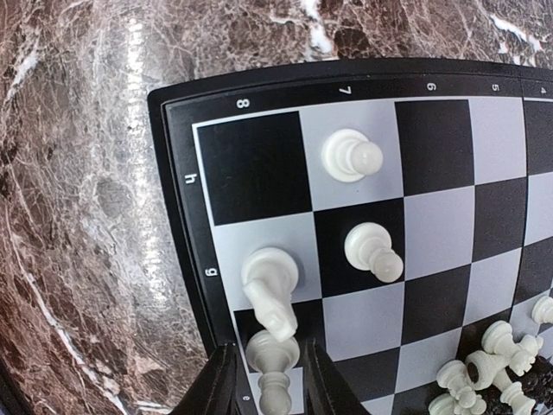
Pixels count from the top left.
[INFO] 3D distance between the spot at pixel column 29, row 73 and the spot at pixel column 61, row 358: 15.1cm
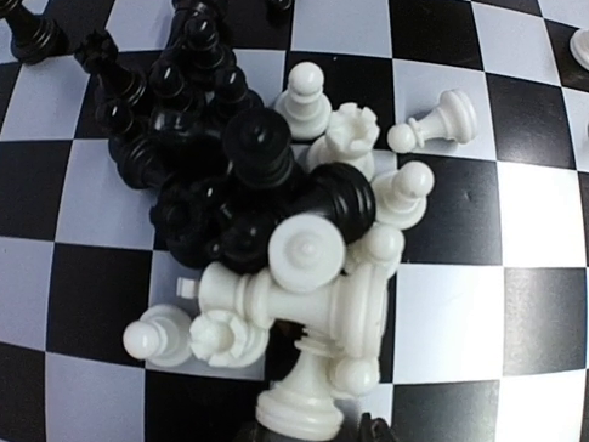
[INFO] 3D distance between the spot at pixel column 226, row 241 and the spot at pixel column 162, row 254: 3.6cm
